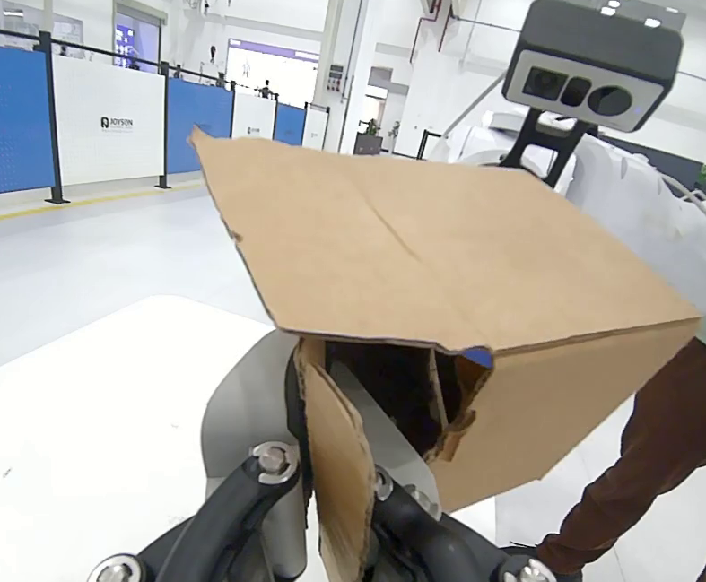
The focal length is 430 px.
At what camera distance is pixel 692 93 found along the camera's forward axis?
585.8cm

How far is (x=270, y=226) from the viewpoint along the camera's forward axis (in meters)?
0.101

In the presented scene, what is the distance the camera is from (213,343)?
0.631 metres

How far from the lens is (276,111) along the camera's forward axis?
5451 mm

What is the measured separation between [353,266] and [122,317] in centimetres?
65.0

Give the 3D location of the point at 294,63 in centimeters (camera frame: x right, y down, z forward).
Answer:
(-80.7, -309.0, 632.8)

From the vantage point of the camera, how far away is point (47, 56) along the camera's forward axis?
113.01 inches

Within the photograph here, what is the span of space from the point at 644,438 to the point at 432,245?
3.312 ft

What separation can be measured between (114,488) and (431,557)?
1.286ft

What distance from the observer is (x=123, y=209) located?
345.7 centimetres

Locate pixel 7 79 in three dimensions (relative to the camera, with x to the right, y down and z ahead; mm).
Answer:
(-2129, -1327, 2627)

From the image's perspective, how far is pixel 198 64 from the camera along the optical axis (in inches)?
250.37

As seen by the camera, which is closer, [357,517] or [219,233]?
[357,517]

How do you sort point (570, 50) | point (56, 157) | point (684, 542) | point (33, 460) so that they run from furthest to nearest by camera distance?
point (56, 157) → point (684, 542) → point (33, 460) → point (570, 50)

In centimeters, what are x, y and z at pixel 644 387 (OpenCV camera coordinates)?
(59.6, 19.5, 88.1)

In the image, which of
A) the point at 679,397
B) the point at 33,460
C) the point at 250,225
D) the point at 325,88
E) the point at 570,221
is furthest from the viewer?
the point at 325,88

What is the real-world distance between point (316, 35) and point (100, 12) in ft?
8.907

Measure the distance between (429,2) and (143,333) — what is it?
7.728 metres

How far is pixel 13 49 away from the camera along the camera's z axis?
2645mm

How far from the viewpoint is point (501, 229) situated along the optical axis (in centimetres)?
11.9

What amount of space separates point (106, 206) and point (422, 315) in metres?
3.924

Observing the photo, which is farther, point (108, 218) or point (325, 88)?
point (325, 88)

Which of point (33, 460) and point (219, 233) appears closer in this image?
point (33, 460)
